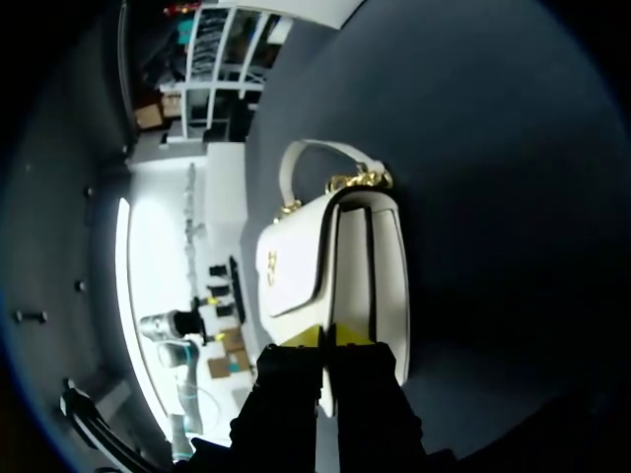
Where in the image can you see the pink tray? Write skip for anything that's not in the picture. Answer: skip
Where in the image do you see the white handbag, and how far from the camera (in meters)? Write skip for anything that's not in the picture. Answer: (295, 267), 0.14 metres
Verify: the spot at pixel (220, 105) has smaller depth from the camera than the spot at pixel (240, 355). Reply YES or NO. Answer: NO.
